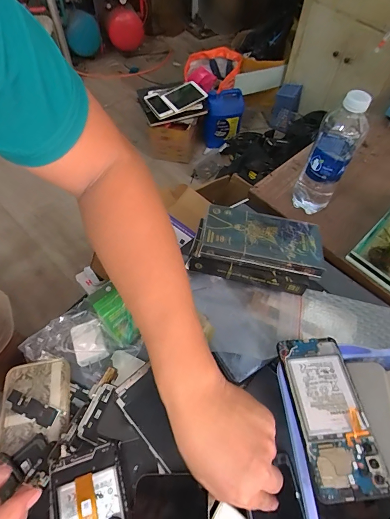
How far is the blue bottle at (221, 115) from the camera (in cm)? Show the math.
Opposite edges: (228, 89), (218, 148)
Actual size ≈ 30.9 cm
Size in the image = √((228 − 218)² + (148 − 89)²) = 60 px
Focal length ≈ 330 px
Distance = focal length × actual size / size in the image = 330 × 30.9 / 60 = 169.9 cm
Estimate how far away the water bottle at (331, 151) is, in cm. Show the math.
Opposite edges: (364, 90), (301, 208)
Actual size ≈ 21.0 cm
Size in the image = √((364 − 301)² + (208 − 90)²) = 134 px
Distance = focal length × actual size / size in the image = 330 × 21.0 / 134 = 51.7 cm
